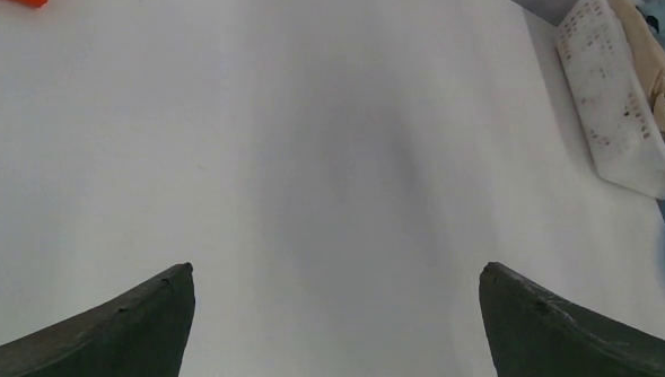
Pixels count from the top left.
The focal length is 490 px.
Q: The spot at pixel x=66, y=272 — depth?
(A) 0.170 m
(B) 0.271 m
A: (B) 0.271 m
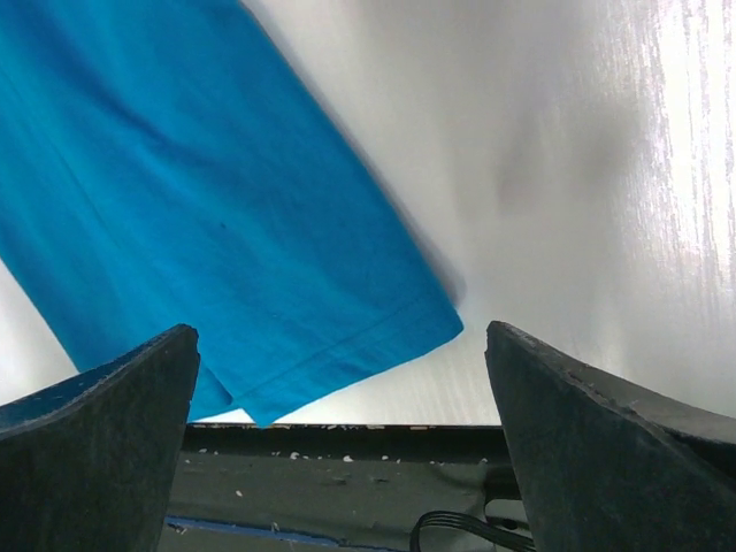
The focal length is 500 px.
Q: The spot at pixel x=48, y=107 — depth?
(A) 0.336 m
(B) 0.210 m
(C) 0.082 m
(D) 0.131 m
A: (B) 0.210 m
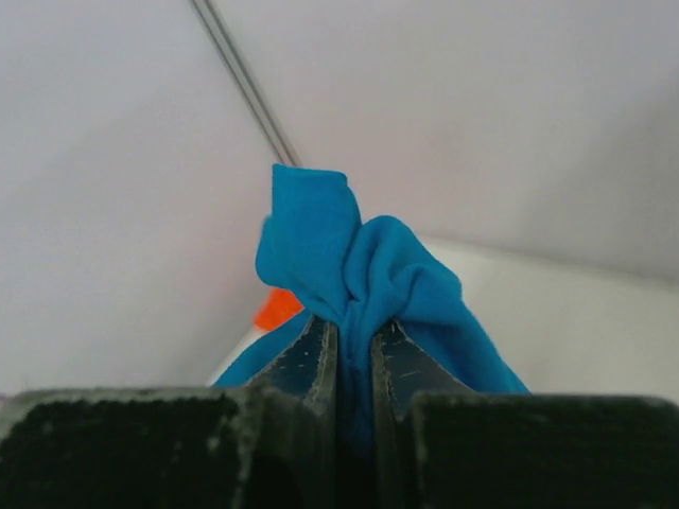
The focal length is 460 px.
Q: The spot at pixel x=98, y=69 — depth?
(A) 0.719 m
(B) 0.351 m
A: (A) 0.719 m
